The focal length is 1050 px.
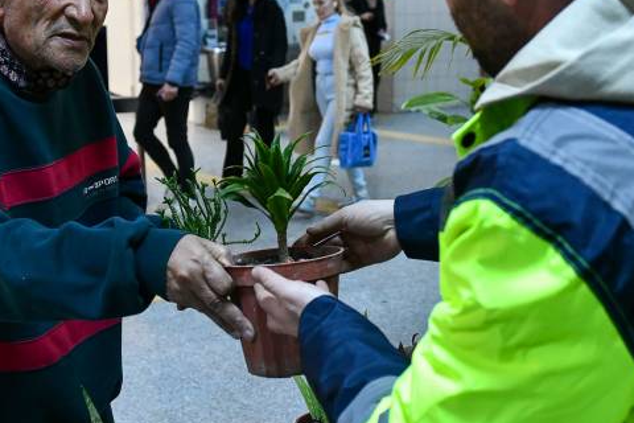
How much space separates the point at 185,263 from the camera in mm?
1337

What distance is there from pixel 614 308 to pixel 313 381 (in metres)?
0.35

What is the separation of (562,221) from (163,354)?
11.7ft

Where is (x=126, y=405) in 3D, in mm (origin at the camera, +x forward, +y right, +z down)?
(3709, -671, 679)

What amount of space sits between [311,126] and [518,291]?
246 inches

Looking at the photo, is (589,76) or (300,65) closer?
(589,76)

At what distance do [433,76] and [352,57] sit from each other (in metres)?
6.88

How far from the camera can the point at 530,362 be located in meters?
0.82

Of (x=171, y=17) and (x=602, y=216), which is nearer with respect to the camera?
(x=602, y=216)

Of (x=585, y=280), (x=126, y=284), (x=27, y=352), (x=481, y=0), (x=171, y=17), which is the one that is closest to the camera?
(x=585, y=280)

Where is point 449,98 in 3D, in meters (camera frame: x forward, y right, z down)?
(2.78, 0.35, -0.30)

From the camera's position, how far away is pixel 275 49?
717 centimetres

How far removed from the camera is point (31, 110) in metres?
1.70

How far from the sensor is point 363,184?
22.6 ft

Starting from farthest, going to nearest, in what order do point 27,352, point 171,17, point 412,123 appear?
point 412,123, point 171,17, point 27,352

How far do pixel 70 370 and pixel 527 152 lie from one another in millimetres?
1139

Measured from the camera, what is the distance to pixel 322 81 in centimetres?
676

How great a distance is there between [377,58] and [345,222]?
1582 millimetres

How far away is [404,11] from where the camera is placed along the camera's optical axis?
41.0 feet

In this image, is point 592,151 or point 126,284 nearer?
point 592,151

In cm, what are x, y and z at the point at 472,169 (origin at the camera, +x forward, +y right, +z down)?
(88, 13, -4)

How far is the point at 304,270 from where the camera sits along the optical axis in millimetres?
1415

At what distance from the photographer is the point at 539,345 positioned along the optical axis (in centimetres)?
81
